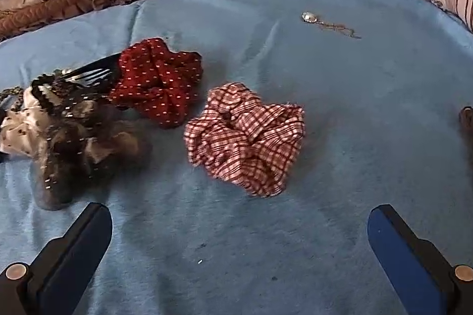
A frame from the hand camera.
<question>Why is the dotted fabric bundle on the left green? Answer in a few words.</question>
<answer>It's red, not green.</answer>
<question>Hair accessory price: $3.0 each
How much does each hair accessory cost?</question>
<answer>Each hair accessory costs $3.0.</answer>
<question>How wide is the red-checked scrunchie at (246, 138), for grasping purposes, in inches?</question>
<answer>about 3.1 inches</answer>
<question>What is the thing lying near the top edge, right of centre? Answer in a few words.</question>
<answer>A pendant-like piece on a thin chain</answer>
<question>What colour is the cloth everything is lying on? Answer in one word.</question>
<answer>Blue</answer>
